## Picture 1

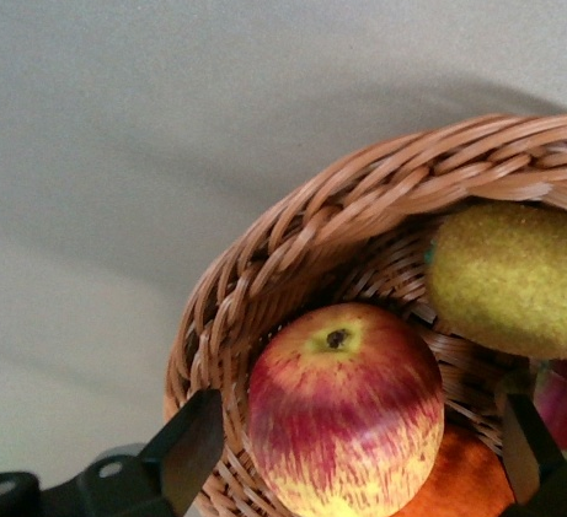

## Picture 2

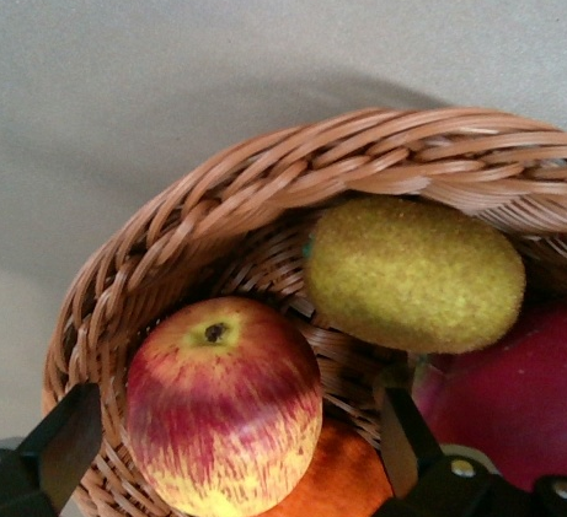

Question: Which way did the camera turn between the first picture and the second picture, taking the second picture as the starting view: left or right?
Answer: left

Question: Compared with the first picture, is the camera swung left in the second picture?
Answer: no

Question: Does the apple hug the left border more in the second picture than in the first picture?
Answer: yes

